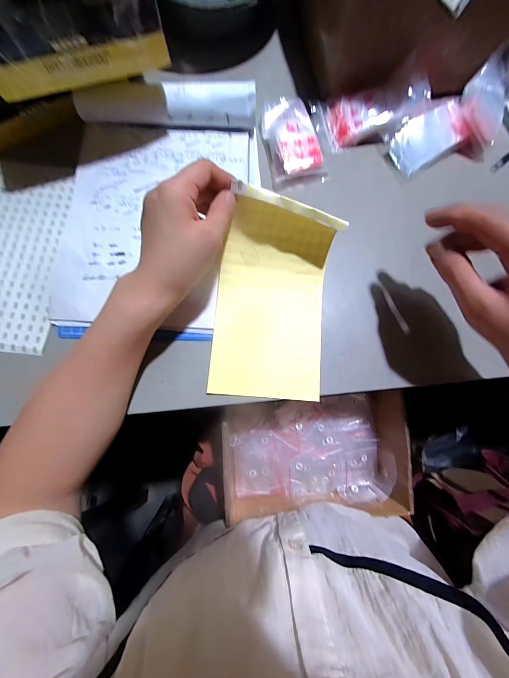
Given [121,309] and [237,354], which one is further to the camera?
[237,354]

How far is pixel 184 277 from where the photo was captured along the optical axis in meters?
0.220

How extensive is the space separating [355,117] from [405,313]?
0.886ft

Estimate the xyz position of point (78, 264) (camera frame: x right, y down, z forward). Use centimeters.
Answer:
(-20.7, -8.7, 29.7)

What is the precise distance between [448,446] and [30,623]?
0.774 m

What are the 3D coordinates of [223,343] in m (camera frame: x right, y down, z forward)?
(-0.036, 0.005, 0.289)

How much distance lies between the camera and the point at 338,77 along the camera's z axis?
33.0 cm

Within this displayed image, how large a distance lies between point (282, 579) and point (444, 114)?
551mm

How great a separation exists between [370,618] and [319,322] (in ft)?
0.820

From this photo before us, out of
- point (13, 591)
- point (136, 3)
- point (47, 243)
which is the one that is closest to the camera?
point (13, 591)

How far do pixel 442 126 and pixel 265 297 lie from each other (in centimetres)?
32.9

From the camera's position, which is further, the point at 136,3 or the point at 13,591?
the point at 136,3

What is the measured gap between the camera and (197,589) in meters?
0.200

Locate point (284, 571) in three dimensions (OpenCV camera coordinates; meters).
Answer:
(0.024, 0.189, 0.206)

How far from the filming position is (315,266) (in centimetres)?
30.4

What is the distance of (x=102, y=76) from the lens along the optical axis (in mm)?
260

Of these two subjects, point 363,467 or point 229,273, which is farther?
point 363,467

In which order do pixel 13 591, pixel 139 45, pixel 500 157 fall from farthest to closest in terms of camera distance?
pixel 500 157
pixel 139 45
pixel 13 591

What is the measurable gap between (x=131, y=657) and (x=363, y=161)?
0.527m

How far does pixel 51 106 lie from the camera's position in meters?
0.315

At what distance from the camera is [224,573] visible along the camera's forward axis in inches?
8.46

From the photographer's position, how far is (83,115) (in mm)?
313

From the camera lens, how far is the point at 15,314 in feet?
0.943
